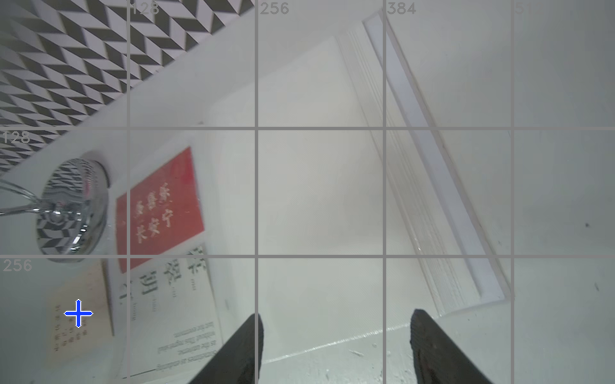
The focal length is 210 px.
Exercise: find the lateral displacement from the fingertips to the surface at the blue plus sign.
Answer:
Left: 13.3 inches
